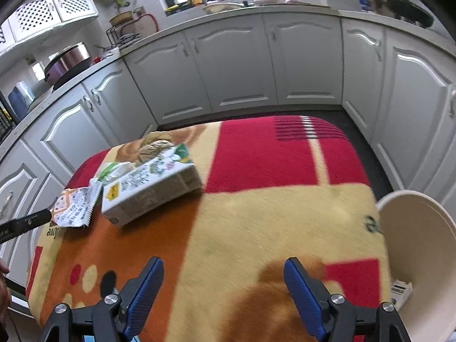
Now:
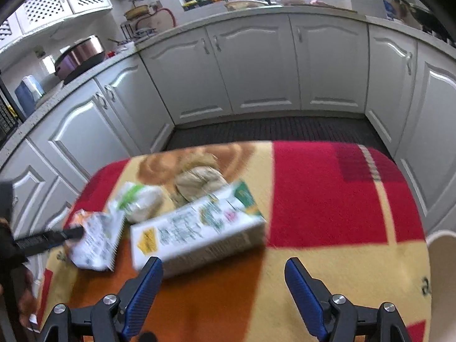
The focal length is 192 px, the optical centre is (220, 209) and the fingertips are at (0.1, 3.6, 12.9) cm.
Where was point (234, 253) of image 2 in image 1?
[176, 197]
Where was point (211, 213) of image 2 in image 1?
[157, 166]
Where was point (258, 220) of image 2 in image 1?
[189, 165]
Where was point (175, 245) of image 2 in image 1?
[130, 189]
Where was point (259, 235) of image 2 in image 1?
[196, 182]
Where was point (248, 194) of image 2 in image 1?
[185, 150]
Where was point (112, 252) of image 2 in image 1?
[89, 212]
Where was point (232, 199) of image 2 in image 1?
[173, 155]
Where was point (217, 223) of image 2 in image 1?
[160, 171]
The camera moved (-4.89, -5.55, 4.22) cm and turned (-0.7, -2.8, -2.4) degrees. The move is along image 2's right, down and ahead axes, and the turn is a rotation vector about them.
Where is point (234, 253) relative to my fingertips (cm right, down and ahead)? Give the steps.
Same point in image 1: (176, 197)
Lens distortion: small
Corrected for the turn = (176, 197) rotated by (0.7, 2.8, 2.4) degrees = (186, 193)
Shift in y = 193 − 253 = -60 px
Pixels from centre = 193 − 209 = -16 px
Depth = (focal length × move down − pixels from centre × move ahead) ÷ shift = (192 × (-5.55) − (-16) × 4.22) ÷ (-60) = (-1065.6 − (-67.52)) ÷ (-60) = -998.08 ÷ (-60) = 16.6 cm
Right of the camera = (x − centre x) × depth ÷ focal length = (234 − 220) × 16.6 ÷ 192 = 1.2 cm
Down from the camera = (y − centre y) × depth ÷ focal length = (253 − 209) × 16.6 ÷ 192 = 3.8 cm
From the fingertips = (right, down, depth) − fingertips = (1.2, 3.8, 16.6) − (0.1, 3.6, 12.9) = (1.1, 0.2, 3.7) cm
Between the fingers? no
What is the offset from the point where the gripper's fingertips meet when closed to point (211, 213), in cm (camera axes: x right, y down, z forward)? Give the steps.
Same point in image 1: (157, 166)
Lens distortion: too large to triangulate
Estimated depth ≈ 15.3 cm
Right of the camera = (x − centre x) × depth ÷ focal length = (211 − 220) × 15.3 ÷ 192 = -0.7 cm
Down from the camera = (y − centre y) × depth ÷ focal length = (213 − 209) × 15.3 ÷ 192 = 0.3 cm
From the fingertips = (right, down, depth) − fingertips = (-0.7, 0.3, 15.3) − (0.1, 3.6, 12.9) = (-0.8, -3.3, 2.4) cm
Between the fingers? no
